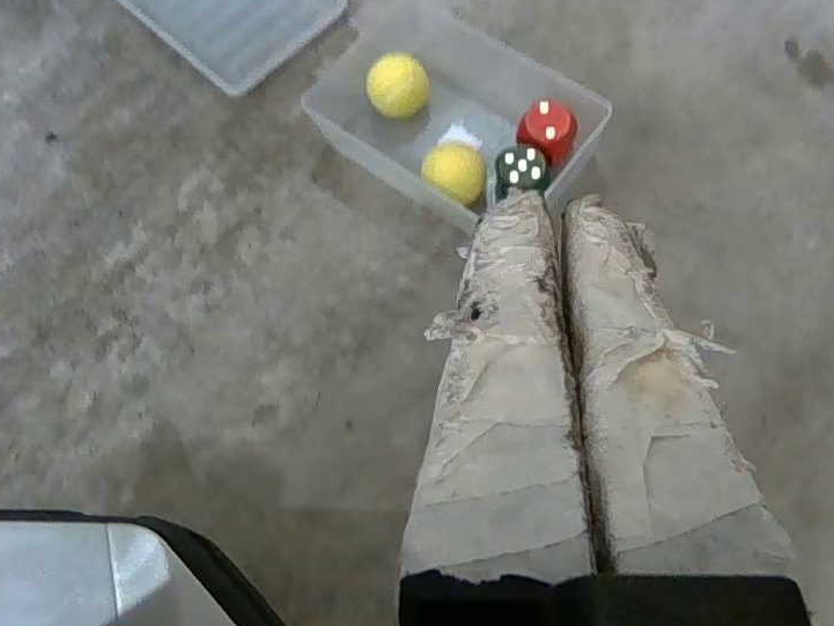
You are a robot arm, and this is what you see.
### open gripper how much for the tennis ball seen at (398, 87) in centimetres? Answer in JSON.
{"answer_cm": 6.7}

### Please tell me the depth of the tennis ball seen at (398, 87) as seen from the camera. Give it in centimetres. Answer in JSON.
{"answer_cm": 78.0}

